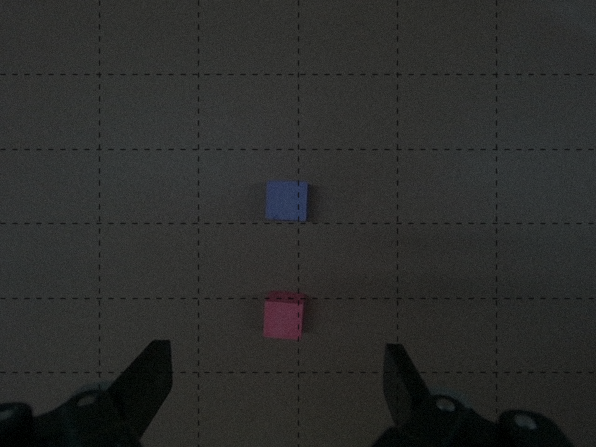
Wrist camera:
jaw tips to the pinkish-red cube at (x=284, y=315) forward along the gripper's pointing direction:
39.5 cm.
